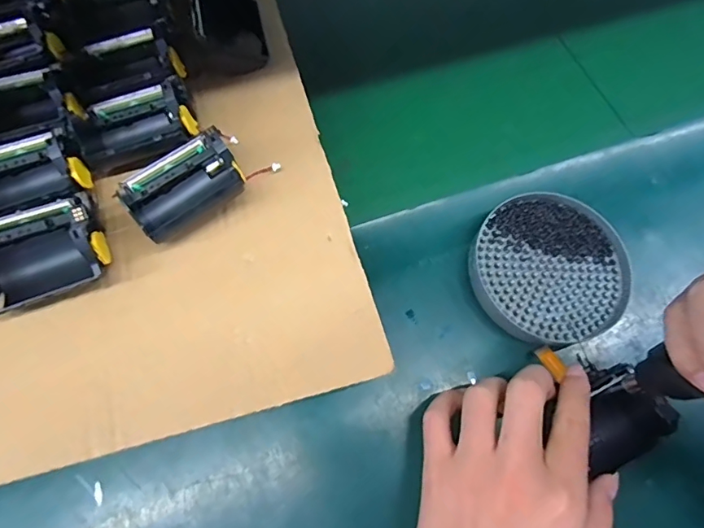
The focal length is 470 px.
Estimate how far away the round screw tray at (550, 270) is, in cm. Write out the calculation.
Opposite edges: (468, 273), (631, 273)
Actual size ≈ 12.2 cm
Size in the image = 631 - 468 = 163 px
Distance = focal length × actual size / size in the image = 470 × 12.2 / 163 = 35.2 cm
